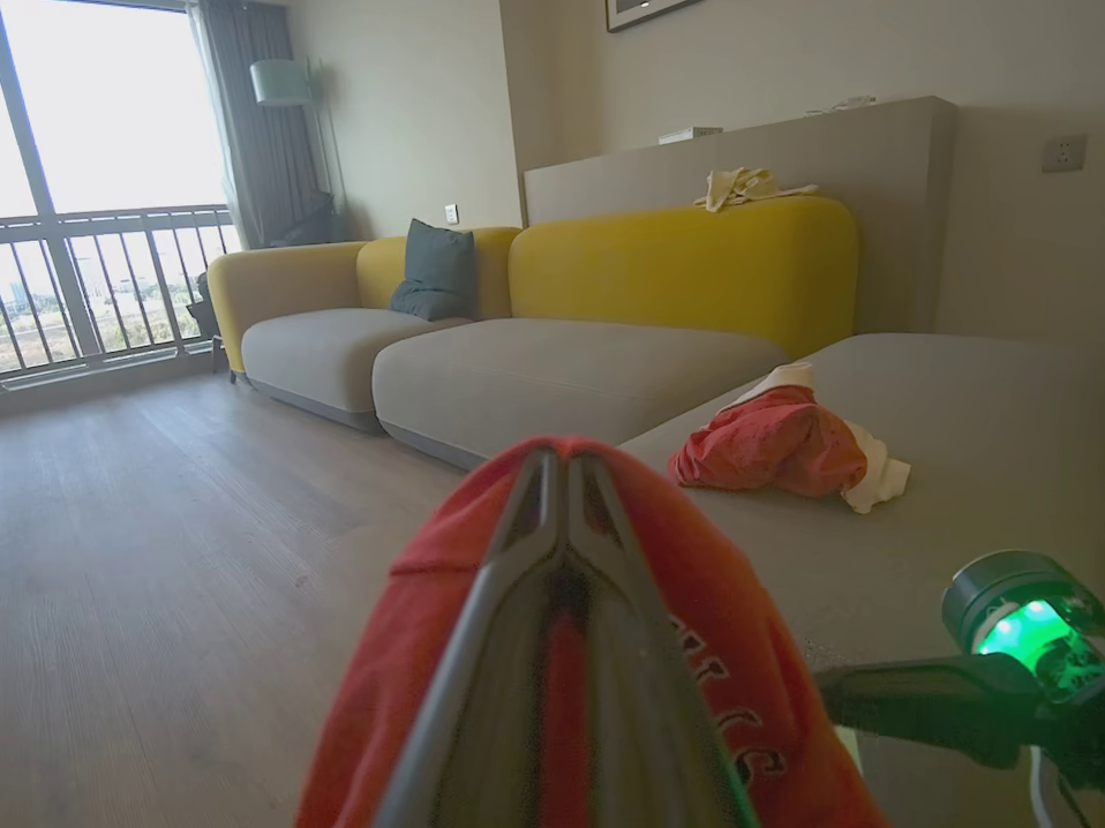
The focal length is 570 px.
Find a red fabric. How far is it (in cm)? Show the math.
Position in the image: (775, 439)
Endpoints: (696, 432), (857, 445)
Span in the image = √((857 - 696)² + (445 - 432)²) = 162 px
Physical span ≈ 15.7 cm
Depth = focal length · physical span / span in the image = 570 · 15.7 / 162 = 55.2 cm
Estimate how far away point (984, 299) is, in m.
1.510
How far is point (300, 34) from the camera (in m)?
3.212
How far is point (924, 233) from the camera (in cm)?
134.0
